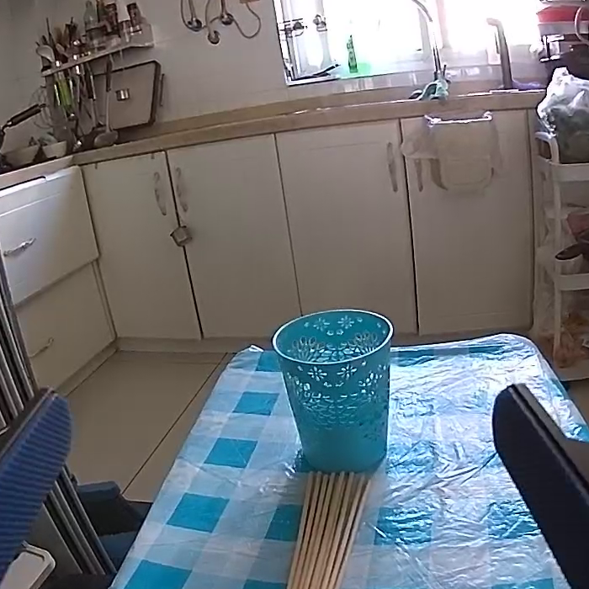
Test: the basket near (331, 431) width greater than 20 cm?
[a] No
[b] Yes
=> [a]
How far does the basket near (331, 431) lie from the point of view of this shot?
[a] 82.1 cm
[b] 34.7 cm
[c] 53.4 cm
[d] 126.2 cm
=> [c]
